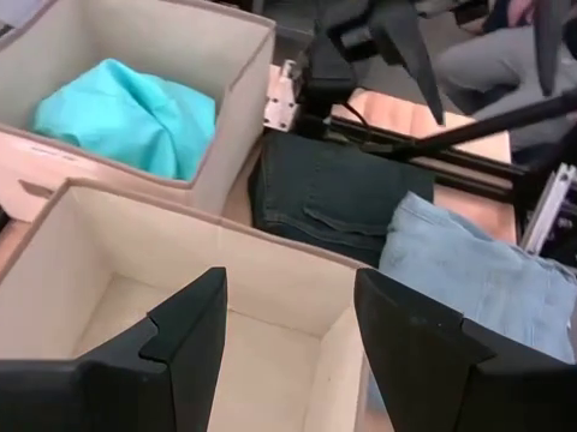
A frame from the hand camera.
Pixel (x=339, y=199) and pixel (x=109, y=172): which one is nearer to the camera?
=> pixel (x=109, y=172)
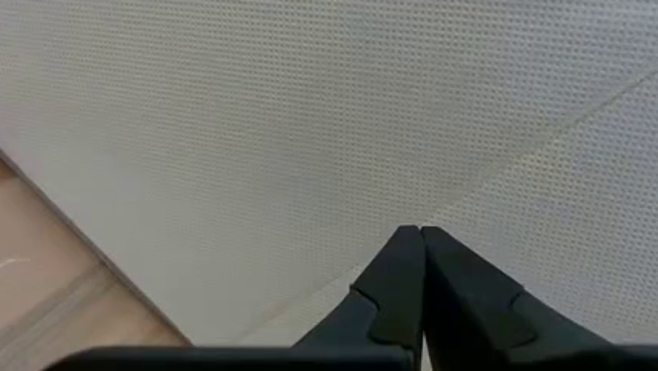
Pixel (x=588, y=57) and pixel (x=435, y=257): which one is nearer to the camera?
=> pixel (x=435, y=257)
